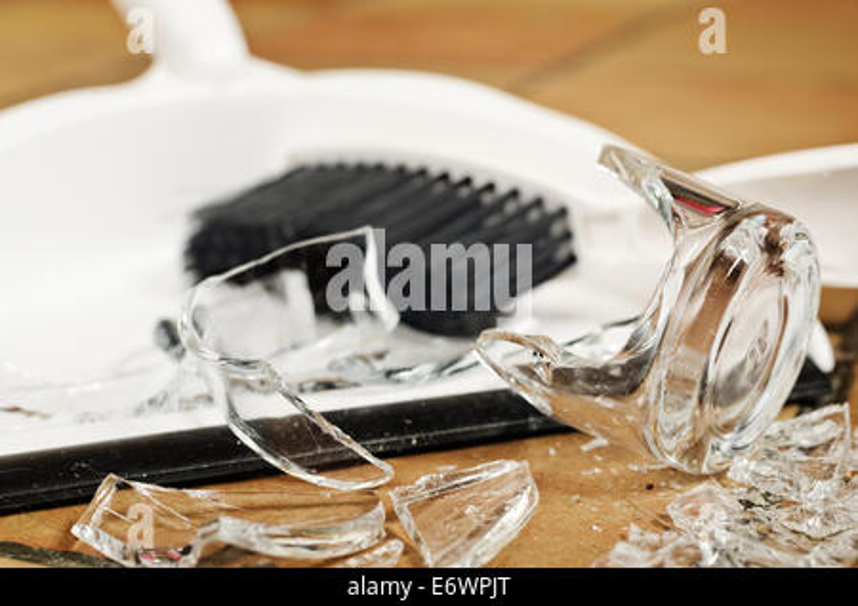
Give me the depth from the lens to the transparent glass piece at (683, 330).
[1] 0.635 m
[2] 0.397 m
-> [2]
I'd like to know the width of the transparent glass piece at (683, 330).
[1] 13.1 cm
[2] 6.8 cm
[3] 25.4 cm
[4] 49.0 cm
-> [2]
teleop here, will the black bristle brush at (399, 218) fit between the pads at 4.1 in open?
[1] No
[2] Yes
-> [2]
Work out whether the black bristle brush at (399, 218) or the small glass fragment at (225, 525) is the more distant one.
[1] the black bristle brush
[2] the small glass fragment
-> [1]
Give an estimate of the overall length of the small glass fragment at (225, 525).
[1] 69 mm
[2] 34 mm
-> [1]
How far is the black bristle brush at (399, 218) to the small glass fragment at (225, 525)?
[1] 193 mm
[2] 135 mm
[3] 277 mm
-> [1]
